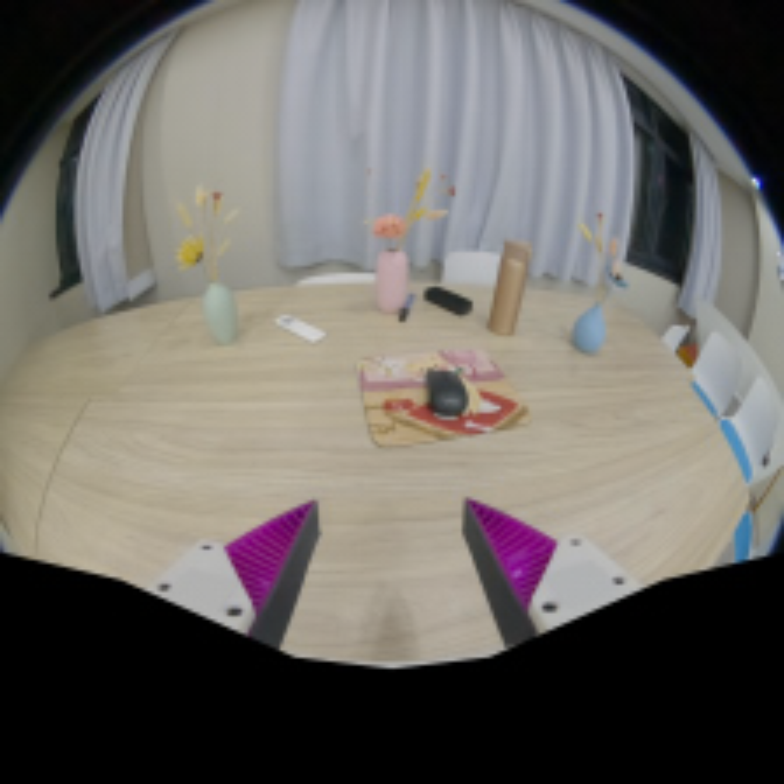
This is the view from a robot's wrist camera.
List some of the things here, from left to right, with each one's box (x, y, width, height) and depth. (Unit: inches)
- artificial flower: [175, 238, 28, 32], 17.1 in
- green vase: [203, 284, 35, 59], 20.2 in
- white remote control: [276, 315, 50, 28], 25.1 in
- colorful mouse pad: [357, 350, 171, 98], 17.7 in
- pink vase: [374, 248, 36, 67], 24.5 in
- artificial flower: [374, 214, 32, 24], 21.4 in
- black computer mouse: [427, 371, 42, 49], 17.5 in
- white chair: [441, 252, 59, 35], 47.0 in
- brown cylindrical bottle: [486, 242, 46, 94], 21.2 in
- blue vase: [570, 304, 36, 50], 23.1 in

